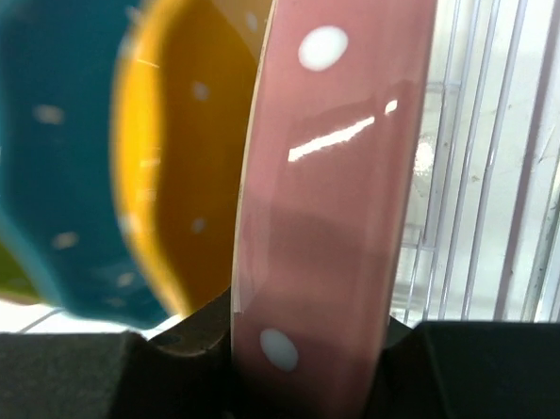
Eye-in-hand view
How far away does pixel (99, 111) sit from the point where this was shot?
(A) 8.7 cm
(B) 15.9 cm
(B)
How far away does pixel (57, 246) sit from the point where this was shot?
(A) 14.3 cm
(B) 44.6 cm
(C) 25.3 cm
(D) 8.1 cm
(A)
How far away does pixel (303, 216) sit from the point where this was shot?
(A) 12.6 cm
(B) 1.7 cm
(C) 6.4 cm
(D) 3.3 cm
(C)
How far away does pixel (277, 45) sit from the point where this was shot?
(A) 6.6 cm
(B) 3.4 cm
(A)
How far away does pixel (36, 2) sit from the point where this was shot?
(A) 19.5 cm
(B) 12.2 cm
(B)
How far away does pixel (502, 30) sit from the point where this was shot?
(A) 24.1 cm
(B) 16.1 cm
(A)
